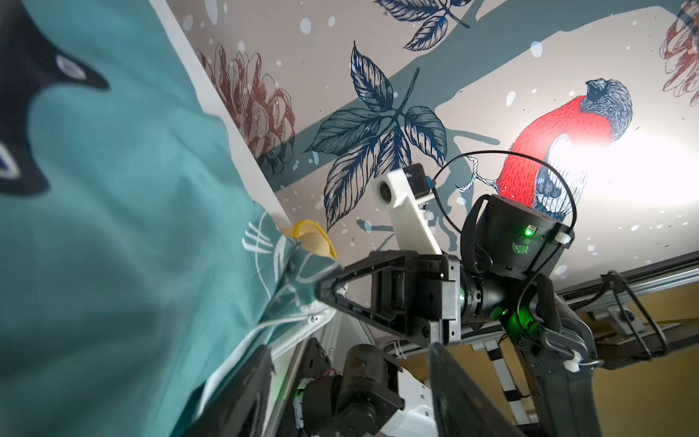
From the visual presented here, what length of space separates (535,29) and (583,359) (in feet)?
1.557

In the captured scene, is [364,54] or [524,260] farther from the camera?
[364,54]

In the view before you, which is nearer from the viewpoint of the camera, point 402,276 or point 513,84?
point 402,276

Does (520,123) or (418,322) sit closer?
(418,322)

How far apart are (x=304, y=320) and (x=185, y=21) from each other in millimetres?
613

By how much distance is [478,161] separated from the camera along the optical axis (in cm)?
50.6

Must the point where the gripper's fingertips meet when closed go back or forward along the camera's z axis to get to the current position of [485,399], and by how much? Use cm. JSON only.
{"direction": "back", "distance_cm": 2.8}

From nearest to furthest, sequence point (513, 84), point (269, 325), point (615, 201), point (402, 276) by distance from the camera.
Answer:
point (269, 325) → point (402, 276) → point (513, 84) → point (615, 201)

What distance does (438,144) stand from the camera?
1.656ft

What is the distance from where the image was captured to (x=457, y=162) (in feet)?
1.681

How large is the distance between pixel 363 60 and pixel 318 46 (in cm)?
9.3

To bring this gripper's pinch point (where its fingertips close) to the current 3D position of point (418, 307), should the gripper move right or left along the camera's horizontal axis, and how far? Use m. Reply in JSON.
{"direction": "right", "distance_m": 0.057}

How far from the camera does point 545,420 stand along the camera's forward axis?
23.7cm

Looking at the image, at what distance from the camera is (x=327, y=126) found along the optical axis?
20.96 inches

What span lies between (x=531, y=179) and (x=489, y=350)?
1.368 feet

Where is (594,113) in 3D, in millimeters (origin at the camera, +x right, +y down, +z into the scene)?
(447, -171, 443)

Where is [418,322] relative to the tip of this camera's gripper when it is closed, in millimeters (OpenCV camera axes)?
(55, 29, 97)

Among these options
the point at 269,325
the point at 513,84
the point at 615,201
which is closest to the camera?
the point at 269,325

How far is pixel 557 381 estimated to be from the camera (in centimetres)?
22.1

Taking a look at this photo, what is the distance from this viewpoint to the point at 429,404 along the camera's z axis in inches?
12.33

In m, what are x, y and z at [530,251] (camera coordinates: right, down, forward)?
(0.163, 0.031, 0.218)

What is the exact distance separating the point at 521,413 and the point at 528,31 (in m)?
0.770

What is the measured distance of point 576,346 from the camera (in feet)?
0.701

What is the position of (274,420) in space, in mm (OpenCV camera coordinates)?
(-95, 250, 317)

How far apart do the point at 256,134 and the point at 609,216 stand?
0.768m

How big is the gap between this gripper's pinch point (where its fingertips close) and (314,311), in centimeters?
10.1

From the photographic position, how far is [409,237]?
0.766 feet
